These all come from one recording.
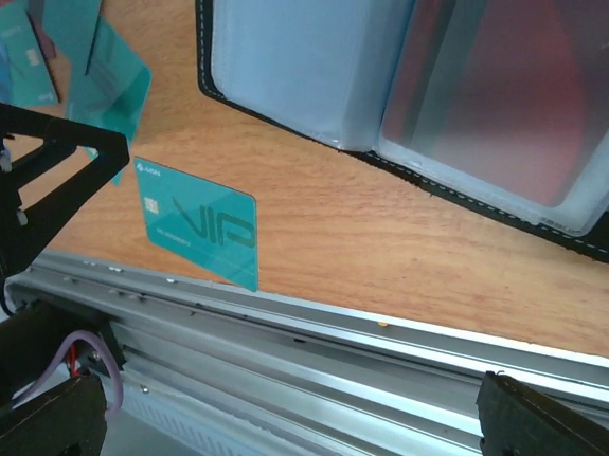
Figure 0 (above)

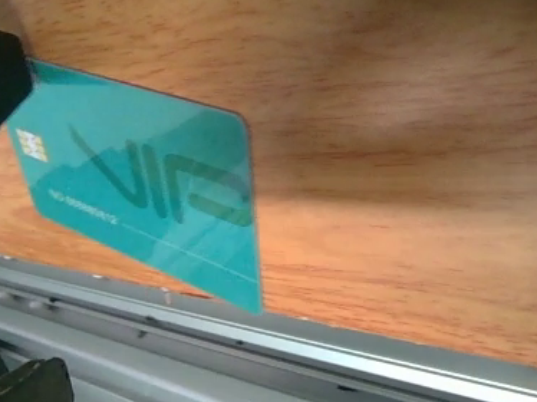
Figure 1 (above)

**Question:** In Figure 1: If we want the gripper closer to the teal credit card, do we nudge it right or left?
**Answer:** Left

